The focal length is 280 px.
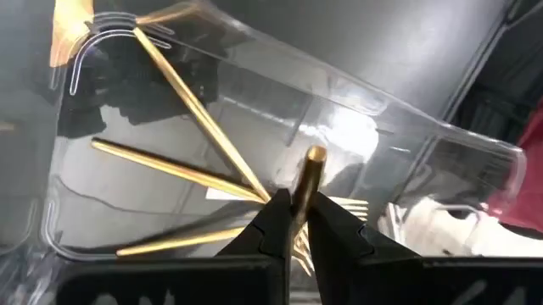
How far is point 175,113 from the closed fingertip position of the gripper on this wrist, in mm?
90

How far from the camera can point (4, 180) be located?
136 mm

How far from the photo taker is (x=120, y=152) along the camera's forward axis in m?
0.150

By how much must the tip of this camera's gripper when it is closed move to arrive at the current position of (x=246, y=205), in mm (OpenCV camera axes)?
(-30, 16, 84)

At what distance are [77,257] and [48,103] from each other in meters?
0.094

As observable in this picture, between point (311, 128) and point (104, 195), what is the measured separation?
14.1 cm

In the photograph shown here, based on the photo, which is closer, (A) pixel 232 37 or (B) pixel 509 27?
(A) pixel 232 37

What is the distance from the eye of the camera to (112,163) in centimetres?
15.2

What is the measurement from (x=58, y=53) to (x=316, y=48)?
0.486ft

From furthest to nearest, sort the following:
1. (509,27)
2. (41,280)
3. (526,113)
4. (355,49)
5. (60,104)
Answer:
1. (526,113)
2. (509,27)
3. (355,49)
4. (41,280)
5. (60,104)

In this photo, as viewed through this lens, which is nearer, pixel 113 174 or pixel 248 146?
pixel 113 174

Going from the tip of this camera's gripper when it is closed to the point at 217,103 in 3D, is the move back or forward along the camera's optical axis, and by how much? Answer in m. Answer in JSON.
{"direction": "forward", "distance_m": 0.055}

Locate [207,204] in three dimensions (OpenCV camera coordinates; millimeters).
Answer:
(-44, 32, 180)

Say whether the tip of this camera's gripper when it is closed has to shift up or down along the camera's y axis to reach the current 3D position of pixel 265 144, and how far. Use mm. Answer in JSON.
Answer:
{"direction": "up", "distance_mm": 26}

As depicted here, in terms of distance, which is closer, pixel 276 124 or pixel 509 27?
pixel 276 124

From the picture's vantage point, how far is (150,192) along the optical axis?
0.532 feet

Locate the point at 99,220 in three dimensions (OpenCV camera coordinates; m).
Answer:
(-0.103, 0.039, 0.161)

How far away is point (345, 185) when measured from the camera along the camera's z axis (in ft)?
0.837

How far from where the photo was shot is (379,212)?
29.8cm

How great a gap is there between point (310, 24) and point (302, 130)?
72 mm

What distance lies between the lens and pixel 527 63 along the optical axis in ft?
1.759

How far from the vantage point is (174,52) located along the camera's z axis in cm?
15.1

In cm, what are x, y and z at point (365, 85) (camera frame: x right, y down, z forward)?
(7.5, -5.7, 22.5)

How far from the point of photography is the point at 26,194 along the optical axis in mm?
142

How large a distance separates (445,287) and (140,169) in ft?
0.512

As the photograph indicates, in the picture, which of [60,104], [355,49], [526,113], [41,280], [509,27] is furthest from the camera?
[526,113]

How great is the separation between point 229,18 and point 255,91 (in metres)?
0.045
